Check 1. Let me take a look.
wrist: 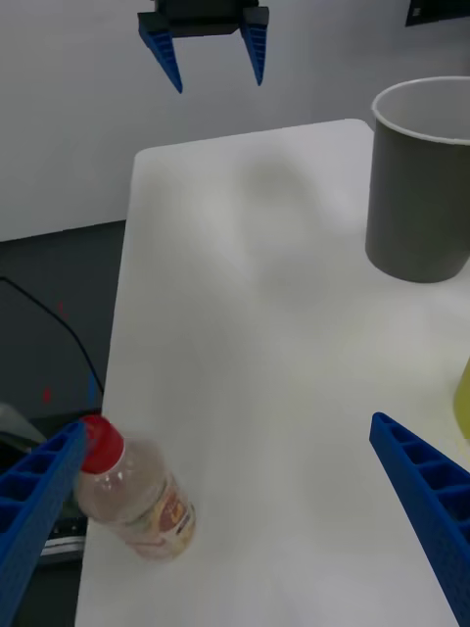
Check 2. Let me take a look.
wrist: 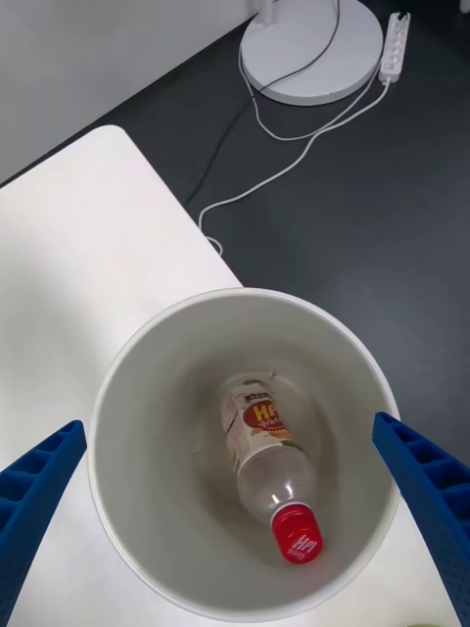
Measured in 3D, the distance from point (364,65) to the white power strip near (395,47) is 13.9 cm.
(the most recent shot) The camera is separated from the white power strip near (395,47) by 148.3 cm.
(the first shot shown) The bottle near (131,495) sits 26.3 cm from the camera.
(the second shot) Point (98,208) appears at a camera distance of 59.8 cm.
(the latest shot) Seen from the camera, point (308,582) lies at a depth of 23.8 cm.
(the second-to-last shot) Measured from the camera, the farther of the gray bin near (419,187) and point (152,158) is point (152,158).
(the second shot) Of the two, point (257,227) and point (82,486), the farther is point (257,227).
